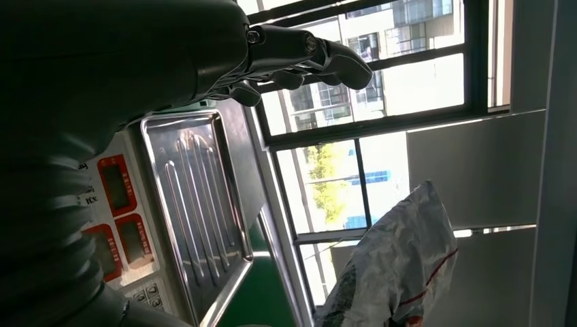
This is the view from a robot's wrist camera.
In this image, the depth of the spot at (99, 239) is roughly 13.9 inches.
